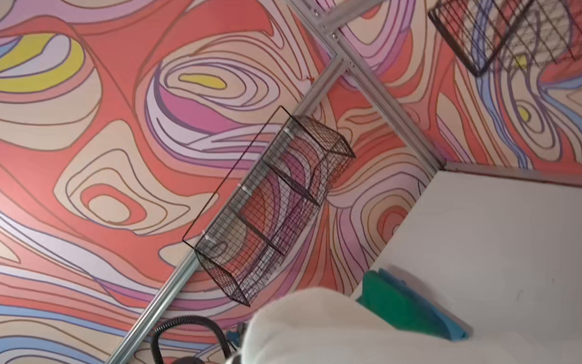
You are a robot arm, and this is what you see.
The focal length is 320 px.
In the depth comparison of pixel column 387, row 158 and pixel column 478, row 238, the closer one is pixel column 478, row 238.
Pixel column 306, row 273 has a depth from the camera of 0.85 m.
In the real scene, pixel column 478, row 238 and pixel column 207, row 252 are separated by 0.56 m, point to point.
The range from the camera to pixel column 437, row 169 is 0.92 m.
